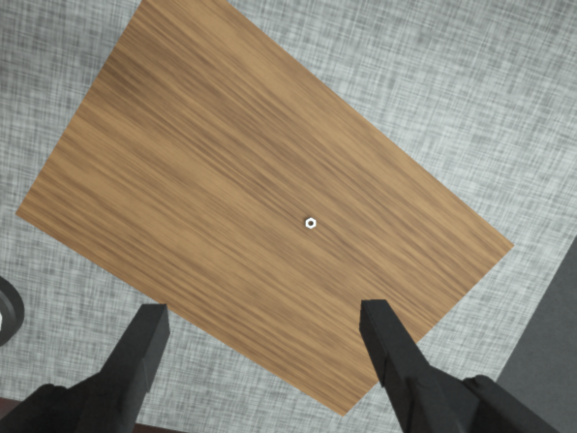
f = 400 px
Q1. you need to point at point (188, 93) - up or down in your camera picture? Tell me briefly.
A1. Up from the camera's view.

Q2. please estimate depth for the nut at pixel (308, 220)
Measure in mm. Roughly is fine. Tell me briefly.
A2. About 411 mm.

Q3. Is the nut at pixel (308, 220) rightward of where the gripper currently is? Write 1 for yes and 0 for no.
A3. 1

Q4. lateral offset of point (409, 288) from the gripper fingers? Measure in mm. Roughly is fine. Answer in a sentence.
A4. It comes to 162 mm right.

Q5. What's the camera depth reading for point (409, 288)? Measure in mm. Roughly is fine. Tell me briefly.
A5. Approximately 445 mm.

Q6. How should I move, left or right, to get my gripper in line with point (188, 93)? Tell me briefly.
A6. Left, I think.

